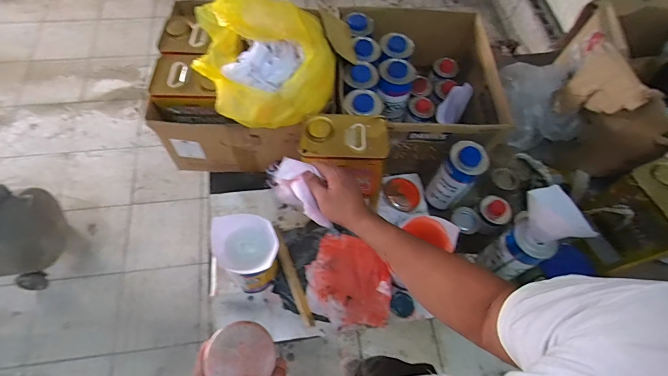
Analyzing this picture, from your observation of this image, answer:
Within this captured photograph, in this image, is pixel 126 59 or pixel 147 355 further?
pixel 126 59

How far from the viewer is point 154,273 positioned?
146.3 centimetres

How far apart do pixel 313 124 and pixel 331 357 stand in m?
0.963

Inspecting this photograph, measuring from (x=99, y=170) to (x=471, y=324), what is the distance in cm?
171.7

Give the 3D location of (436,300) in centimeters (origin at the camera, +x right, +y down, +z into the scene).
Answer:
(14.3, 15.7, 50.8)

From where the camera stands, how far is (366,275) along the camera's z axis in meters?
0.810

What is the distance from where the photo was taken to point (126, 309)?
1401 millimetres

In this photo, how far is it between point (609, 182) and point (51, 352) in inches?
73.57

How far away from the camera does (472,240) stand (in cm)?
89.0

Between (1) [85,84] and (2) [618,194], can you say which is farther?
(1) [85,84]

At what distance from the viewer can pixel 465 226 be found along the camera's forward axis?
0.844 metres

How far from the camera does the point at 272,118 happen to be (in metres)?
0.693

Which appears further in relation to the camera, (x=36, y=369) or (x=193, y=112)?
(x=36, y=369)

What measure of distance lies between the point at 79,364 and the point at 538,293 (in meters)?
1.530

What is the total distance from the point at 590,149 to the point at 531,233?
42.7cm

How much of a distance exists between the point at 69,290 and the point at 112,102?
2.950ft

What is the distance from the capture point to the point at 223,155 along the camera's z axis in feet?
2.787

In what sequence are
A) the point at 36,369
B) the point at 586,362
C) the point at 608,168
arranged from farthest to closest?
the point at 36,369, the point at 608,168, the point at 586,362

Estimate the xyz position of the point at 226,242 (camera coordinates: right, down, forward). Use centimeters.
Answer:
(-19.9, 10.1, 67.7)

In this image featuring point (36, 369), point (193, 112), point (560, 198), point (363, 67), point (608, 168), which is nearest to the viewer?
point (560, 198)

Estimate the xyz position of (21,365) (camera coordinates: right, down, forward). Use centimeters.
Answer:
(-109.7, 62.2, 127.4)

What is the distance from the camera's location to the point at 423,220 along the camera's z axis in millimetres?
740

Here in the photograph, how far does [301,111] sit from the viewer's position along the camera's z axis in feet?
2.294
